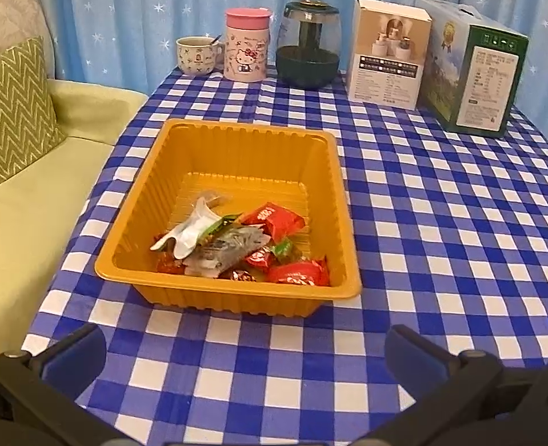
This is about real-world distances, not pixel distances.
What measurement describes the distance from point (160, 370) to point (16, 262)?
694mm

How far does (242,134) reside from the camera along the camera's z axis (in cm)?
51.7

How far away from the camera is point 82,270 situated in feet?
1.301

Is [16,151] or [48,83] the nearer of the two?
[16,151]

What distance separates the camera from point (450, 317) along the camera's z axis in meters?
0.392

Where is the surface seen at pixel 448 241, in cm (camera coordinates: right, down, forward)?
(20.9, 2.1, 48.1)

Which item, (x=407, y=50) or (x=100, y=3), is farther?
(x=100, y=3)

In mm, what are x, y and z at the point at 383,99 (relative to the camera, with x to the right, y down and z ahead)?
(207, -231, 760)

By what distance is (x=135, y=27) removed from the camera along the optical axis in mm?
1153

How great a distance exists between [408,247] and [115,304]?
317 mm

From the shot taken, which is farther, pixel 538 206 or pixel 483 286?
pixel 538 206

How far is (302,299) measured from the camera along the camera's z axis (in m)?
0.349

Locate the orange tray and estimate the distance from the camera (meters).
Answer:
(152, 212), 0.426 meters

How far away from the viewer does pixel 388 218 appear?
19.90 inches

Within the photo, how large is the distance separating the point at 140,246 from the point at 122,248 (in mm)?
38

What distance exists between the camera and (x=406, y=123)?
71.4 centimetres

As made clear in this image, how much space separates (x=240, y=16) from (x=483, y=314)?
25.47 inches

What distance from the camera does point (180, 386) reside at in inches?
12.39
